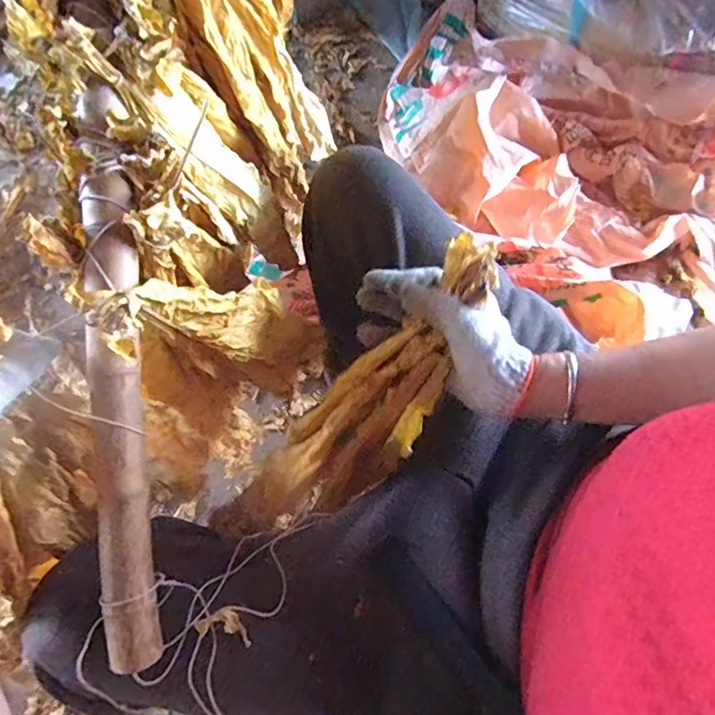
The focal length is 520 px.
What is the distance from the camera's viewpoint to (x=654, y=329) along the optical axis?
0.90 metres

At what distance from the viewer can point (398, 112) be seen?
3.599ft

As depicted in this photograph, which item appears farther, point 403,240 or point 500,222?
point 500,222

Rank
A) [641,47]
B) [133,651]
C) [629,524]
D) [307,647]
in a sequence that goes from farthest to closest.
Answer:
[641,47], [307,647], [133,651], [629,524]

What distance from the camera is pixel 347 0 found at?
123.8 cm

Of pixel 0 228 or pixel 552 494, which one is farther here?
pixel 0 228

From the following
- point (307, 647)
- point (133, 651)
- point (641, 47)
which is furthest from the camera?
point (641, 47)

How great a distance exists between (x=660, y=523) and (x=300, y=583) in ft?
0.92

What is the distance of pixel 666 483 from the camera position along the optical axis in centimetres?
26.3

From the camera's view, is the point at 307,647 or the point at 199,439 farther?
the point at 199,439

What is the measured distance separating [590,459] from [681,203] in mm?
793

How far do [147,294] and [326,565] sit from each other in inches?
10.25

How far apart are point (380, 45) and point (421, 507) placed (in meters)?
1.18

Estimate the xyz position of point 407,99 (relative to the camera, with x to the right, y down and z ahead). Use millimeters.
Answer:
(107, -546, 1095)

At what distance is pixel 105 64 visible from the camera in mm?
355

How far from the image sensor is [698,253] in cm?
94.0

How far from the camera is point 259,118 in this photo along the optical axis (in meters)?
0.53

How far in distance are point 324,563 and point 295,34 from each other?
1245 mm

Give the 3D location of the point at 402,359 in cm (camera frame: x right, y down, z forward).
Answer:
(3.7, 0.1, 42.8)

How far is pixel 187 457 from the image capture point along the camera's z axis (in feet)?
1.77

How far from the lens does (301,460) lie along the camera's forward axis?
463 mm

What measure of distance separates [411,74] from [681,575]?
1.17 m

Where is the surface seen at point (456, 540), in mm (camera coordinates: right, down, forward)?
(83, 154, 434)
